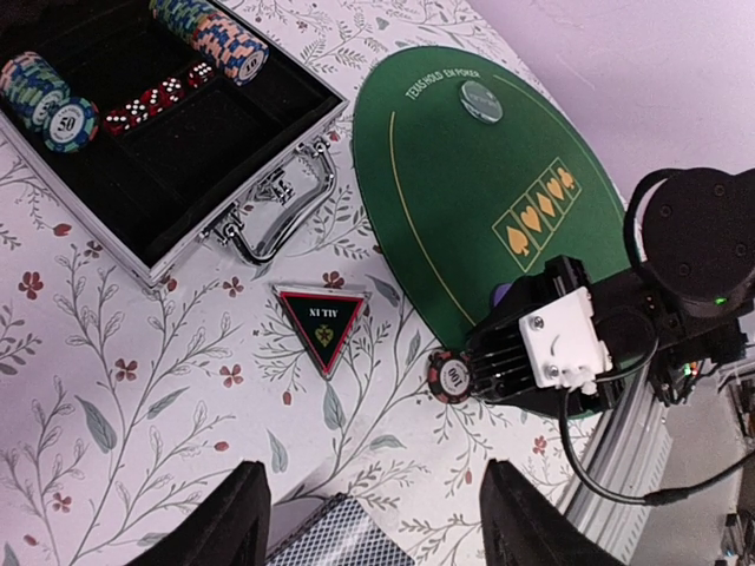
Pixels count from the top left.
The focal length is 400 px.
Prompt: Gripper's leading side when heading for the chip at pixel [450, 380], camera view: right or left?
Response: right

Prompt: If this photo were flipped top-to-bottom, on which side would the case at pixel [163, 188] appear, left or right?
Response: left

Prompt: If a sideways scanning beam hits the chip at pixel [450, 380] after the dark triangular marker at pixel [323, 317], is it travelling toward the left or right?
Response: right

Prompt: Does hugging the left side of the frame give less or more clearance from the case at pixel [163, 188] than hugging the right side?
Response: less

